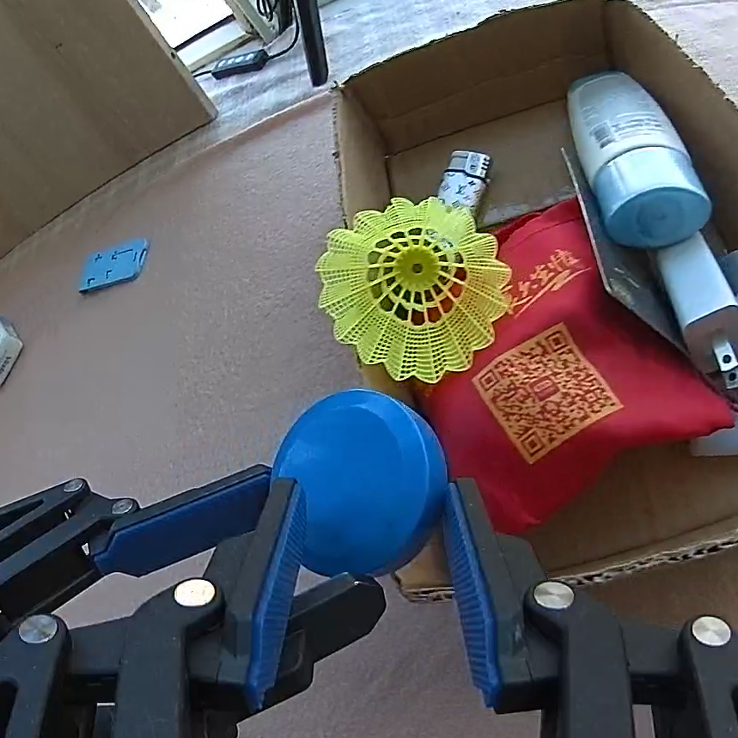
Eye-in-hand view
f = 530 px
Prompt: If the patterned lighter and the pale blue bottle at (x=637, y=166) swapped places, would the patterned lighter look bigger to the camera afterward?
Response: yes

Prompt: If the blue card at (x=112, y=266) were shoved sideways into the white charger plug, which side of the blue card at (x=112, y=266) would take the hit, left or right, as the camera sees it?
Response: right

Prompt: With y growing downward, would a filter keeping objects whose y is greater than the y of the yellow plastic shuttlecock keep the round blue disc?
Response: yes

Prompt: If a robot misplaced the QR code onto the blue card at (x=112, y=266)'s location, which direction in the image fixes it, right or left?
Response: right

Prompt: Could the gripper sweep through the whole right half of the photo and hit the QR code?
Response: yes

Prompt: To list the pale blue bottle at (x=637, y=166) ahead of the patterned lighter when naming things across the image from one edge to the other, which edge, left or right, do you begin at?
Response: right

